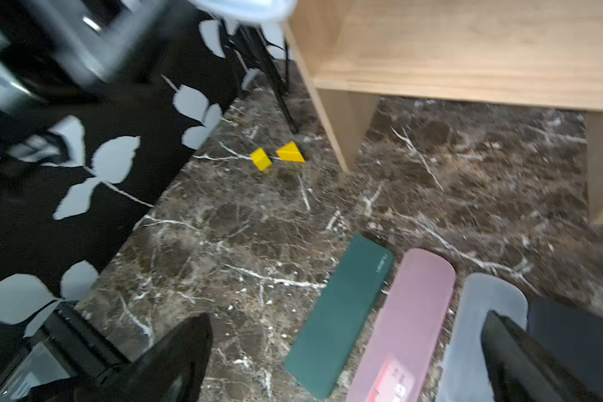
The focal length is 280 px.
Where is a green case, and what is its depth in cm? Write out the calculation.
Pixel: (314, 362)
Opposite edges: (314, 305), (362, 328)
Span in the image = sqrt((362 - 314)^2 + (328 - 305)^2) = 53 px
Physical span: about 7.3 cm
Distance = focal length * physical span / span in the image = 280 * 7.3 / 53 = 38.6 cm
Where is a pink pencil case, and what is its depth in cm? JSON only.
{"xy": [395, 362], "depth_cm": 35.1}
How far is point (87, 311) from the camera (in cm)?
52.9
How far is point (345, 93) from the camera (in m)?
0.474
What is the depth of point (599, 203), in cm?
37.3
